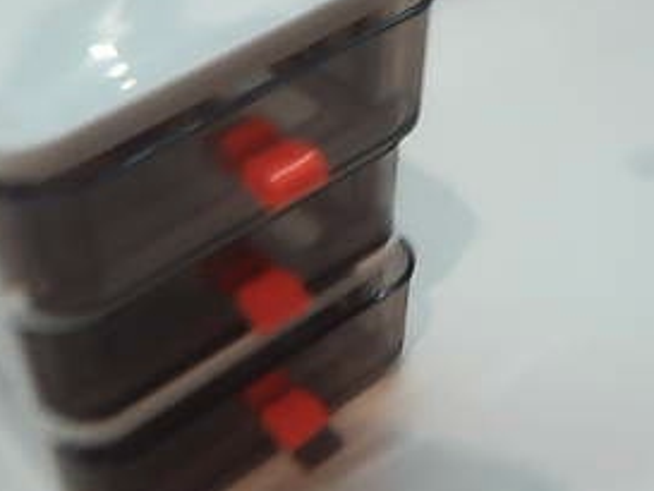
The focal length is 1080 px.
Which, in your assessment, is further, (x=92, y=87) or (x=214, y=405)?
(x=214, y=405)

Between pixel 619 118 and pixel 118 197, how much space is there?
0.964ft

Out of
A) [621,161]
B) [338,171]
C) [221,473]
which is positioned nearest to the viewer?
[338,171]

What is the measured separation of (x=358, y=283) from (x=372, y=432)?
0.184 feet

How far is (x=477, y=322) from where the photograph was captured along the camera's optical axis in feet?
1.32

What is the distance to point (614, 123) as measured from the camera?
48.4 centimetres

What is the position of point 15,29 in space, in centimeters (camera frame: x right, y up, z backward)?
(-7.6, 5.3, -26.1)

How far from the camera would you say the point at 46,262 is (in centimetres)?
25.4

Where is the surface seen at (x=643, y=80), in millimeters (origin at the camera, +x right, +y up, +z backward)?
(139, 74, -505)

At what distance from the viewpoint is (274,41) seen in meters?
0.26

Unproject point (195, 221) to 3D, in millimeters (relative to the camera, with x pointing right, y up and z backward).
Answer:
(-33, 6, -275)

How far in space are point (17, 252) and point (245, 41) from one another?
0.241ft

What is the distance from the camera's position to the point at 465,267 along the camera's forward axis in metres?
0.42

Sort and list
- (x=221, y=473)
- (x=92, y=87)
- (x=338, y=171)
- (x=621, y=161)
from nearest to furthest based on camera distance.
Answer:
(x=92, y=87)
(x=338, y=171)
(x=221, y=473)
(x=621, y=161)

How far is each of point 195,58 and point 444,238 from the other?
204 mm

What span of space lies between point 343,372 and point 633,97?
0.21m

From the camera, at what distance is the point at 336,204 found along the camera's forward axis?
321 mm

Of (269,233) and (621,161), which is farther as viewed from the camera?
(621,161)

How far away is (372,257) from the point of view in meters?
0.35

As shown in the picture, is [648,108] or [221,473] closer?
[221,473]

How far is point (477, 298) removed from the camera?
16.22 inches

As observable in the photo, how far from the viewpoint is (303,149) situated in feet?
0.89

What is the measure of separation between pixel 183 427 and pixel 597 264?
0.18 metres
